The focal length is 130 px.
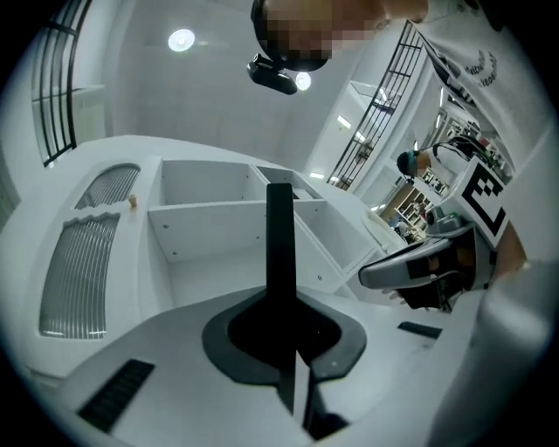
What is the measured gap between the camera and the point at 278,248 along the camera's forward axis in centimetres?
8.7

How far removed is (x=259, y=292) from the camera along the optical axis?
9.0 cm

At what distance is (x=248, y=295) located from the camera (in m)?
0.084

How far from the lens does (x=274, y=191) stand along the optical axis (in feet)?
0.317

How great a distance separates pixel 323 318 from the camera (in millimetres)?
64

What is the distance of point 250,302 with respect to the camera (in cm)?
7.6

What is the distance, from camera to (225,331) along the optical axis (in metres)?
0.050
